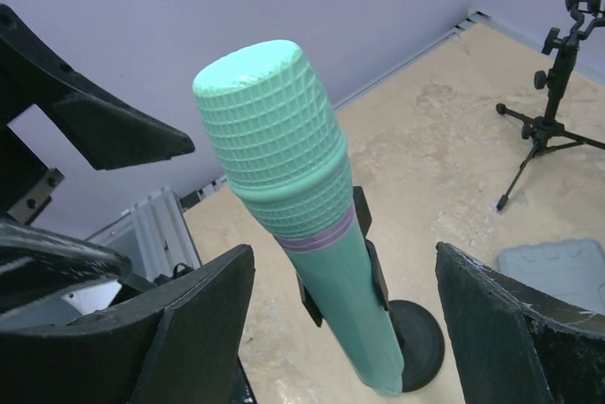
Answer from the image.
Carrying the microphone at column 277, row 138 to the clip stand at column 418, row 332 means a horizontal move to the right in the frame.
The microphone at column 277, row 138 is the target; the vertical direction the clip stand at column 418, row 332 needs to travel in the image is up.
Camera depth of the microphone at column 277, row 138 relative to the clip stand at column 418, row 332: closer.
